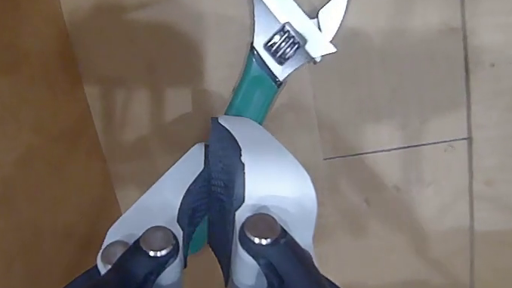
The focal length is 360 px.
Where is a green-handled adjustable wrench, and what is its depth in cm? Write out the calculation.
Position in the image: (289, 38)
Edges: (254, 30), (335, 48)
Apparent size = √((335 − 254)² + (48 − 30)²) = 83 px
Actual size ≈ 3.5 cm
Depth = focal length × actual size ÷ apparent size = 360 × 3.5 ÷ 83 = 15.2 cm
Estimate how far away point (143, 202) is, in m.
0.102
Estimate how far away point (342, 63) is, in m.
0.159
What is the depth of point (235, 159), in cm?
11.0
